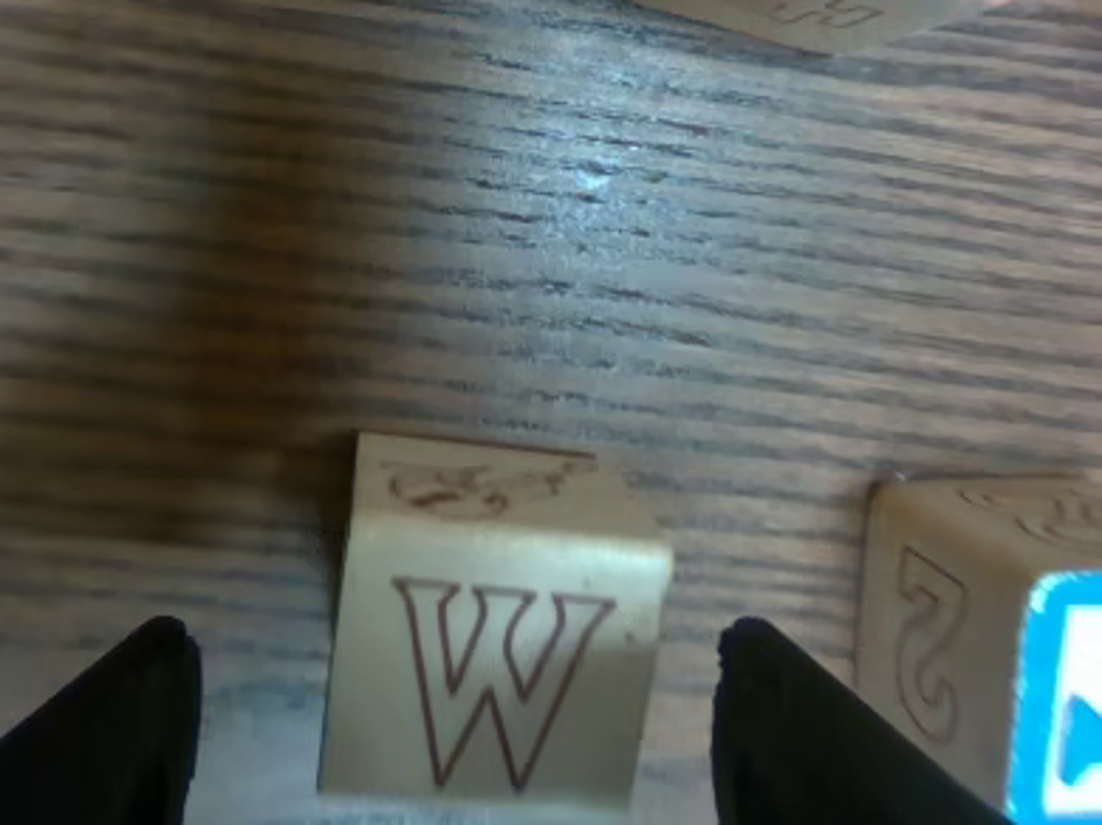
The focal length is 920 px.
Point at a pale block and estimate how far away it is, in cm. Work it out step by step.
Location: (507, 574)
Edges: (340, 611), (655, 644)
Span in the image = sqrt((655 - 340)^2 + (644 - 611)^2) = 317 px
True span ≈ 2.9 cm
Depth = focal length * true span / span in the image = 920 * 2.9 / 317 = 8.4 cm
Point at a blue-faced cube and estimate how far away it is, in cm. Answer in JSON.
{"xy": [1092, 639], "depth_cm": 8.8}
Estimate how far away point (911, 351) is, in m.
0.11
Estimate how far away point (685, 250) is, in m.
0.11
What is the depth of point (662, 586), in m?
0.08
